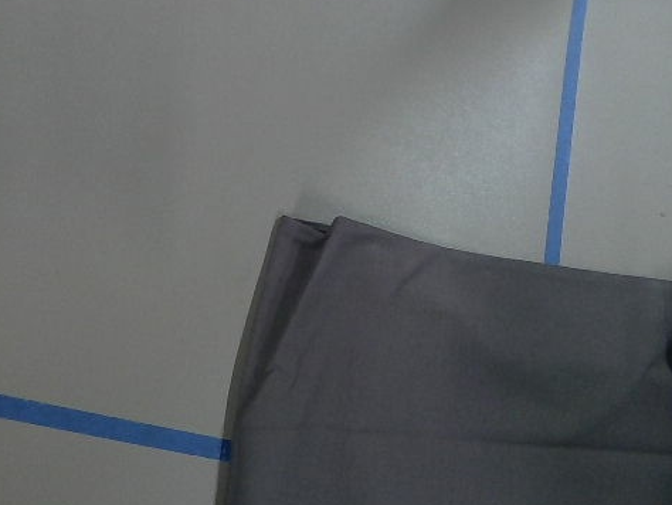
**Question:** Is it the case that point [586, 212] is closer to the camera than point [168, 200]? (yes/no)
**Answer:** no

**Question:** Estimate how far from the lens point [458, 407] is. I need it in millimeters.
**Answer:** The depth is 358 mm.

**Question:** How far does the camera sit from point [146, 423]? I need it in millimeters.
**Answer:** Depth: 311 mm.

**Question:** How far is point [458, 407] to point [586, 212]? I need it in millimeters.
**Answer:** About 145 mm apart.

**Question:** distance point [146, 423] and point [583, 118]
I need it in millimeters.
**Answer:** ~313 mm

